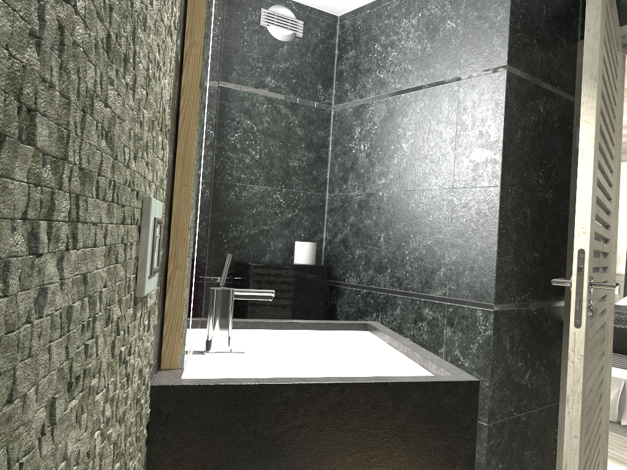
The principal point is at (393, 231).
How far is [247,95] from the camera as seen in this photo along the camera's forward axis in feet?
10.3

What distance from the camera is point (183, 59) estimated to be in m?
1.04

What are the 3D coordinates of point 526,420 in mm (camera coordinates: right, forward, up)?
(663, 2682, -952)

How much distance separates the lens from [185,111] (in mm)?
1038

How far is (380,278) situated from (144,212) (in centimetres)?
239

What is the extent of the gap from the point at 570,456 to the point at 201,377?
1.30 meters

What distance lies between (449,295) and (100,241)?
228cm

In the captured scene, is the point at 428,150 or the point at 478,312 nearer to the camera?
the point at 478,312

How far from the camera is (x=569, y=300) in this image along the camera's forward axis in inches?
114

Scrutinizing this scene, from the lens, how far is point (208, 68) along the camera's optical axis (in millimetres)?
1137

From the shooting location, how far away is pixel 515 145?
8.43ft

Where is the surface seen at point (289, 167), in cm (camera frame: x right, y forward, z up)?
(-65, 331, 39)

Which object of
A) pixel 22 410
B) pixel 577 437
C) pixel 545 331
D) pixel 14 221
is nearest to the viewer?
pixel 14 221

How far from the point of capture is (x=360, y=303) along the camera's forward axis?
3.15 metres

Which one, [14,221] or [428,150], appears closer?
[14,221]

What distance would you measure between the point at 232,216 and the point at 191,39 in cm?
215

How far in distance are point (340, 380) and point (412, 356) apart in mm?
384

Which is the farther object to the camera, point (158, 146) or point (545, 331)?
point (545, 331)

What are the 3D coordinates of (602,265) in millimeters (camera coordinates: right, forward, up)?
(893, 2284, -146)

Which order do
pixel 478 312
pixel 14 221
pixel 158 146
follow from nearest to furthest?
1. pixel 14 221
2. pixel 158 146
3. pixel 478 312

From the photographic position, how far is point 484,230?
8.34ft

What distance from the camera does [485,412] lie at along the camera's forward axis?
2.47 metres

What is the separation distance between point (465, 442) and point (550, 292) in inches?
73.8
